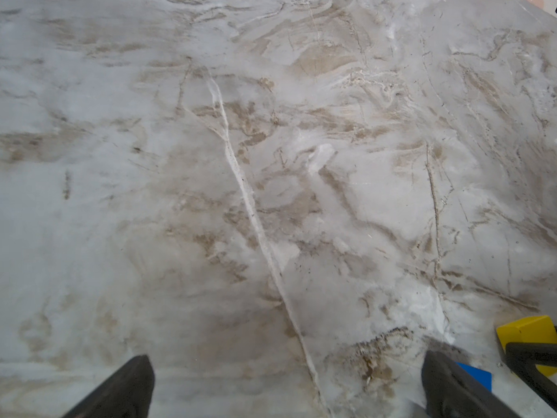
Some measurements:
- measured depth of the yellow cube near column 531, row 329: 173 millimeters
- TCP lateral offset to the yellow cube near column 531, row 329: right by 154 millimeters
